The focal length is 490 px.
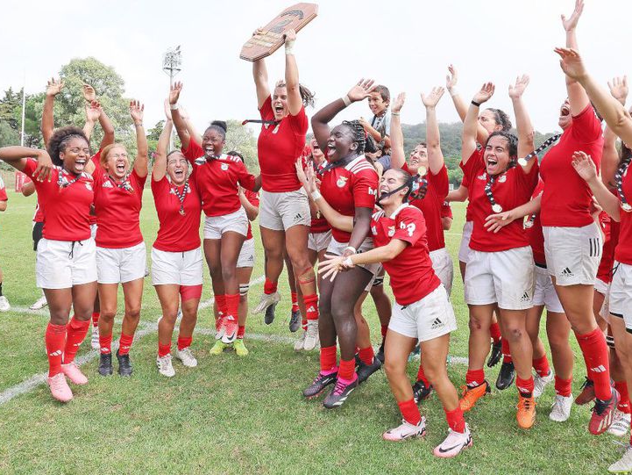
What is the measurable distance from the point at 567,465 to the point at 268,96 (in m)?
4.60

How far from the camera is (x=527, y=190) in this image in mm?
4120

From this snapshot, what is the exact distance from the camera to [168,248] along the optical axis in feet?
17.8

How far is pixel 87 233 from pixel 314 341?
269 centimetres

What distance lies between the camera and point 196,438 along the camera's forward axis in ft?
12.5

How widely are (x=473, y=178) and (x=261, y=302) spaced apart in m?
3.43

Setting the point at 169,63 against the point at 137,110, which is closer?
the point at 137,110

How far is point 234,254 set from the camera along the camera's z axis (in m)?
5.78

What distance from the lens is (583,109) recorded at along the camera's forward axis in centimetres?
349

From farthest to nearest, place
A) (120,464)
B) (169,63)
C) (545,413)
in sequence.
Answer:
(169,63) > (545,413) > (120,464)

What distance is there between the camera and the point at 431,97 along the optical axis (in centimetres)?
464

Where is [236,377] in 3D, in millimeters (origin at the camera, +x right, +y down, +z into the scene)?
(-810, 1425, 5084)

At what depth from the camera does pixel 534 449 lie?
3.58 metres

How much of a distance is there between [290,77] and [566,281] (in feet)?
10.2

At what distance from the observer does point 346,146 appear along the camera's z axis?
4.73 m

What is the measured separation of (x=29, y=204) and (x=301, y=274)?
27904mm

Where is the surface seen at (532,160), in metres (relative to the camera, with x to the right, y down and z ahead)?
(1.81, -0.64, 4.02)

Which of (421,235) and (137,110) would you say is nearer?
(421,235)

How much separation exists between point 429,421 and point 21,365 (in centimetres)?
434

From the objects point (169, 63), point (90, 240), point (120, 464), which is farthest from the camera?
point (169, 63)

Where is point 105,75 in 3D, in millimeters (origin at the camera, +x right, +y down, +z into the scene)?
(-24400, -18765, 58648)

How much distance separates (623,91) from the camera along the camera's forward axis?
3.50 m
